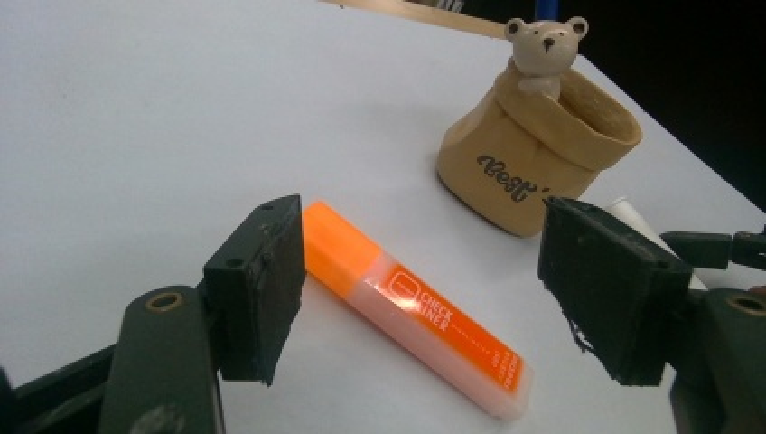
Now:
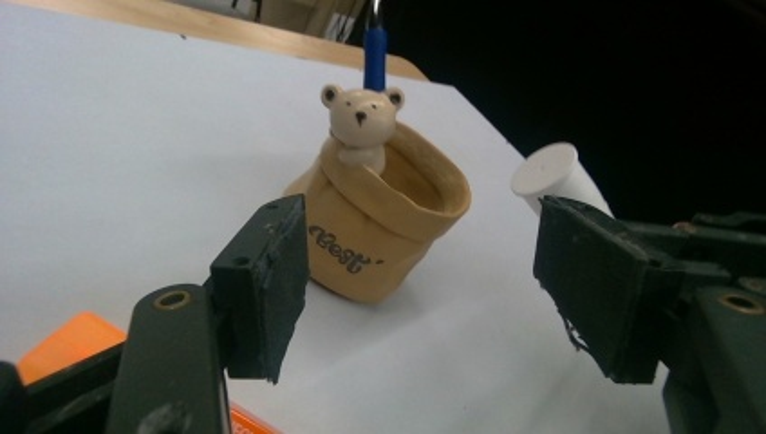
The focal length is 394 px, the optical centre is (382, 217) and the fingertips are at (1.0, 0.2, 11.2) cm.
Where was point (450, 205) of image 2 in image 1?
[621, 137]
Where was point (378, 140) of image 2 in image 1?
[559, 68]
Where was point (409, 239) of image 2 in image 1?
[580, 166]
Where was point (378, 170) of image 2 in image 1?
[556, 98]
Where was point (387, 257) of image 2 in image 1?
[554, 185]
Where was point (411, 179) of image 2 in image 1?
[578, 115]
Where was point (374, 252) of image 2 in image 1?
[542, 179]
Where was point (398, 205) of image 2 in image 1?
[575, 131]
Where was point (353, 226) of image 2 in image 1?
[524, 154]
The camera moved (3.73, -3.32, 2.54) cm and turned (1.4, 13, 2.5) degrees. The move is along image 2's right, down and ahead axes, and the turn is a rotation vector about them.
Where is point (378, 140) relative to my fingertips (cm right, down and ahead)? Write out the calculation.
Match in image 1: (559, 68)
Lens distortion: small
With the camera's turn undone = (559, 68) rotated by (-1.4, -13, -2.5) degrees = (453, 84)
Shift in x = 453 - 378 = 75 px
Pixels from centre = 453 - 382 = 71 px
Depth = (focal length × move right - pixels from centre × move ahead) / shift = (394 × 3.73 - 71 × 2.54) / 75 = (1469.62 - 180.34) / 75 = 1289.28 / 75 = 17.2 cm
Right of the camera = (x - centre x) × depth / focal length = (378 - 382) × 17.2 / 394 = -0.2 cm
Down from the camera = (y - centre y) × depth / focal length = (140 - 217) × 17.2 / 394 = -3.4 cm
Offset = (right, down, depth) - fingertips = (-0.2, -3.4, 17.2) - (1.0, 0.2, 11.2) = (-1.2, -3.6, 6.0) cm
Between the fingers? no
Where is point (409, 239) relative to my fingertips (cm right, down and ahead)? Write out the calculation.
Match in image 1: (580, 166)
Lens distortion: small
With the camera's turn undone = (580, 166) rotated by (-1.4, -13, -2.5) degrees = (476, 173)
Shift in x = 476 - 409 = 67 px
Pixels from centre = 476 - 382 = 94 px
Depth = (focal length × move right - pixels from centre × move ahead) / shift = (394 × 3.73 - 94 × 2.54) / 67 = (1469.62 - 238.76) / 67 = 1230.86 / 67 = 18.4 cm
Right of the camera = (x - centre x) × depth / focal length = (409 - 382) × 18.4 / 394 = 1.3 cm
Down from the camera = (y - centre y) × depth / focal length = (239 - 217) × 18.4 / 394 = 1.0 cm
Offset = (right, down, depth) - fingertips = (1.3, 1.0, 18.4) - (1.0, 0.2, 11.2) = (0.3, 0.8, 7.2) cm
Between the fingers? no
